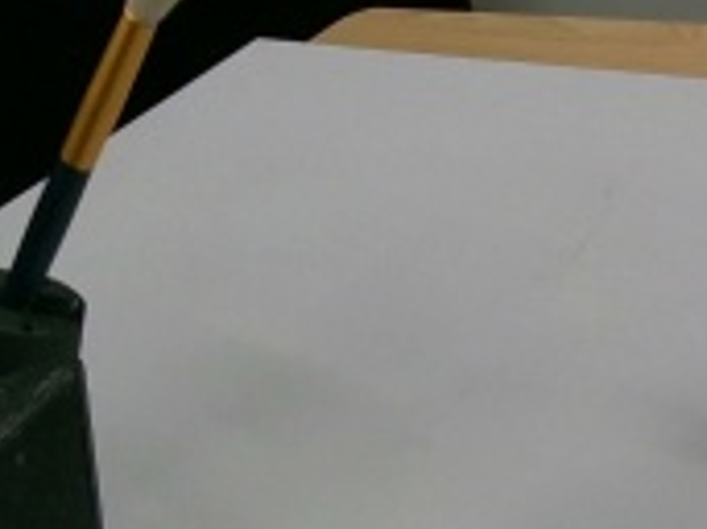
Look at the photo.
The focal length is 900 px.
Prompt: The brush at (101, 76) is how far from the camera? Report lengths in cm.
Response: Looks like 18.6 cm.

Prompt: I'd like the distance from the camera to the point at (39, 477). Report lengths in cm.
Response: Looks like 8.0 cm.

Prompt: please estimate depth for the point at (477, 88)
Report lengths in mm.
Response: It's roughly 493 mm from the lens.

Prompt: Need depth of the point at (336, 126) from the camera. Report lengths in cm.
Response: 51.2 cm, roughly.

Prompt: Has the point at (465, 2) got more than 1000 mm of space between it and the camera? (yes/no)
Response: yes

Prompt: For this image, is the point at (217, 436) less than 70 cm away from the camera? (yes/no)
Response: yes

